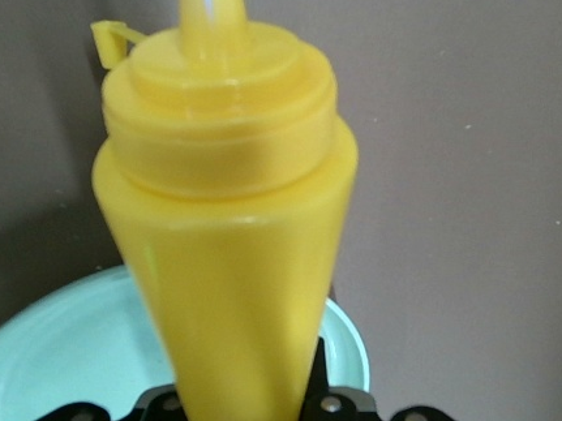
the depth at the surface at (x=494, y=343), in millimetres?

333 millimetres

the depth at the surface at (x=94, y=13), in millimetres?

175 millimetres

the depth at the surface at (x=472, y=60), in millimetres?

228 millimetres

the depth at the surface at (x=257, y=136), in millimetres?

160 millimetres

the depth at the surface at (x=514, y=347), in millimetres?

341 millimetres

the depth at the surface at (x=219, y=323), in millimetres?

133 millimetres

